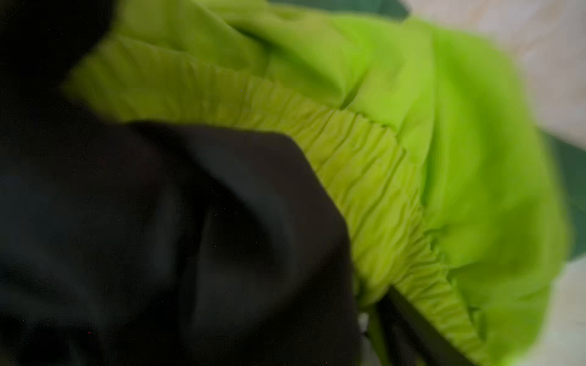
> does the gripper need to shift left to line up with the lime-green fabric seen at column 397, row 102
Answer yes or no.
no
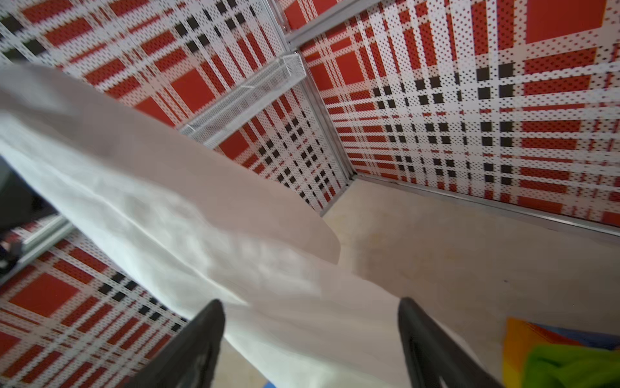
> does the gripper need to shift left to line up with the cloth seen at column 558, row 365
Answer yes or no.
no
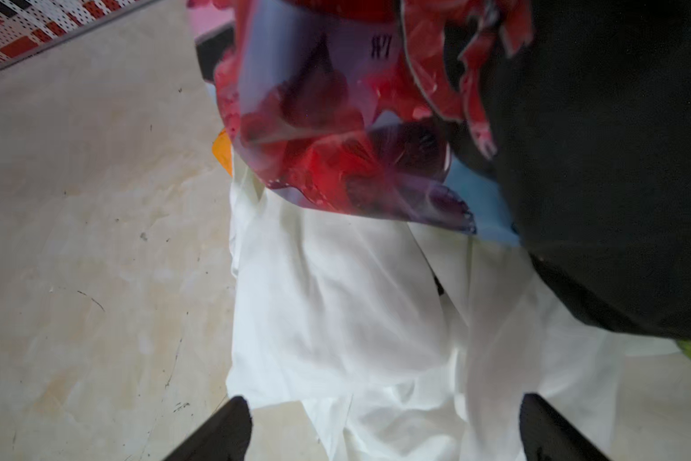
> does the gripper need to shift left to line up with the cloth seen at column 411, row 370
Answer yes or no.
no
